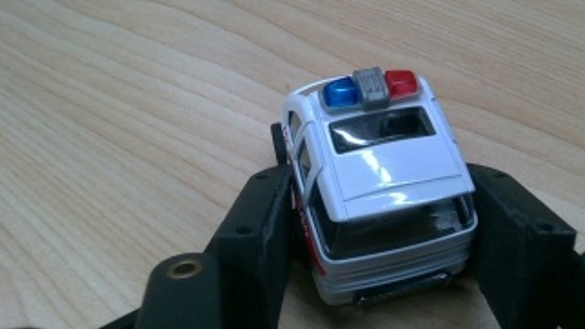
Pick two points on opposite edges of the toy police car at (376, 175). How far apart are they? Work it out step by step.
Physical span ≈ 5.1 cm
Edge pixels: (346, 76), (412, 292)
Apparent span = sqrt((412 - 346)^2 + (292 - 76)^2) = 226 px
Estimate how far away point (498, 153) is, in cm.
12.5
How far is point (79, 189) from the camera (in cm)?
11.8
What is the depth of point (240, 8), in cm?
16.2
